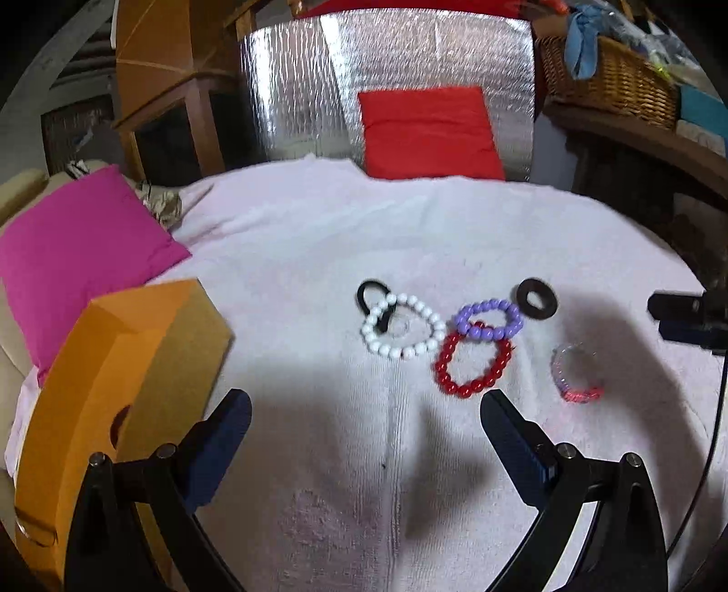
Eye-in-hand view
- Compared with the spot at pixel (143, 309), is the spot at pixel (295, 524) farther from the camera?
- No
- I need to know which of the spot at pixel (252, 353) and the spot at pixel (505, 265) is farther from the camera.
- The spot at pixel (505, 265)
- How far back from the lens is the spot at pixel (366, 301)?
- 10.1 inches
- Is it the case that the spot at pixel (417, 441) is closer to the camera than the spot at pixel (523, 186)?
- Yes
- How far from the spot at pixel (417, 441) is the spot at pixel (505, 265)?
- 8.4 inches
